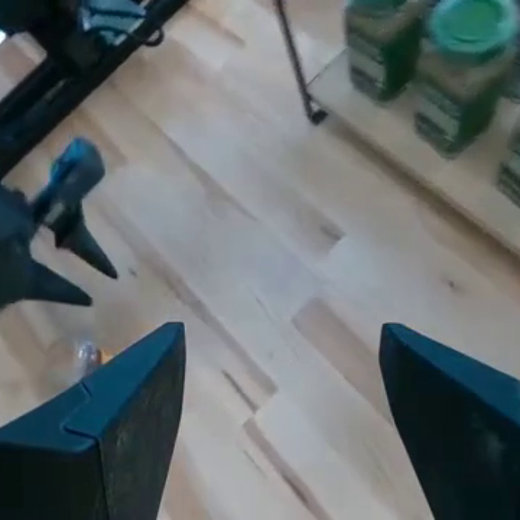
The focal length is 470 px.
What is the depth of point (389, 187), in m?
0.40
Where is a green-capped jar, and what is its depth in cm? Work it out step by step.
Pixel: (468, 52)
Edges: (420, 67), (503, 83)
Size in pixels = √((503 - 420)² + (83 - 67)²) = 85 px
True size ≈ 5.1 cm
Distance from the camera = focal length · true size / size in pixels = 470 · 5.1 / 85 = 28.2 cm
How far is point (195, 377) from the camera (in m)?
0.40
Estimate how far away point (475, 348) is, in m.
0.34
